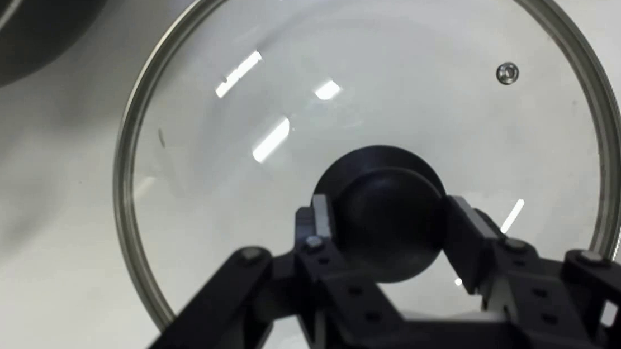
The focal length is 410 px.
Q: What's the range from the camera to the spot at pixel [337, 279]?
A: Depth: 101 millimetres.
Q: Estimate the extra distance from the camera to the spot at pixel [109, 215] compared with the spot at pixel [414, 264].
A: Estimated 129 millimetres.
Q: Compute the norm of the vector from the spot at pixel [558, 209] to the spot at pixel [119, 340].
A: Roughly 340 millimetres in a straight line.
Q: how far between the spot at pixel [414, 264] and the spot at pixel [179, 239]
A: Looks like 185 millimetres.
Q: So how far away from us is the spot at pixel [50, 178] in this picture?
A: Roughly 281 millimetres from the viewpoint.
Q: Depth to the spot at pixel [179, 239], please.
A: It's roughly 289 millimetres from the lens.
Q: How far is the spot at pixel [337, 279] located from the spot at pixel [50, 178]?
A: It comes to 259 millimetres.
